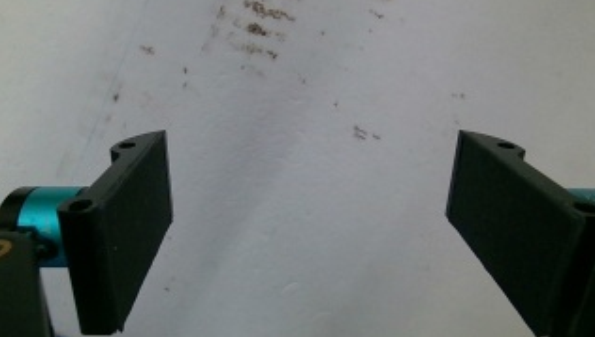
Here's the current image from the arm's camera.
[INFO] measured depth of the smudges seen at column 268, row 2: 22 centimetres.
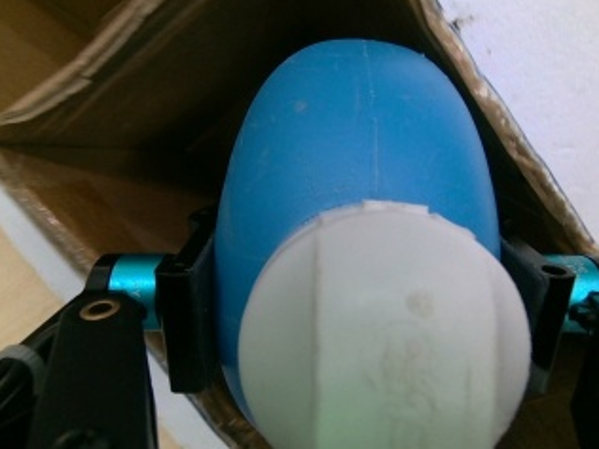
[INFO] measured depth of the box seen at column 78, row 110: 11 centimetres.
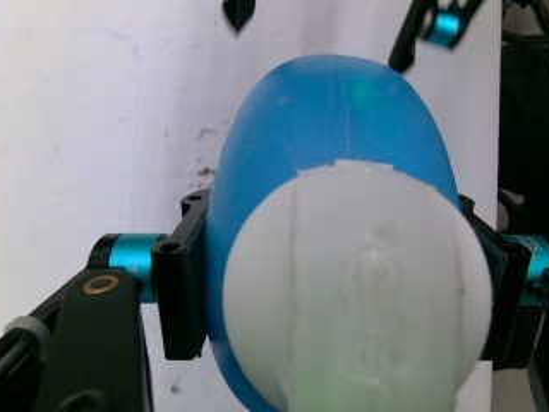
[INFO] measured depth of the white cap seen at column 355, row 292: 5 centimetres.
